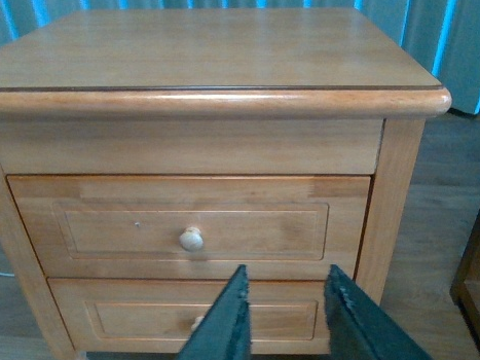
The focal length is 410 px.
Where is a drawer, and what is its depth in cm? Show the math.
Position in the image: (95, 226)
Edge pixels: (25, 226), (361, 228)
Size in pixels = √((361 - 25)² + (228 - 226)²) = 336 px
Actual size ≈ 36.7 cm
Distance from the camera = focal length × actual size / size in pixels = 410 × 36.7 / 336 = 44.8 cm
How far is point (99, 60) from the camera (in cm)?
43.0
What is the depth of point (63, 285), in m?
0.503
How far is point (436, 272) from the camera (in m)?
0.874
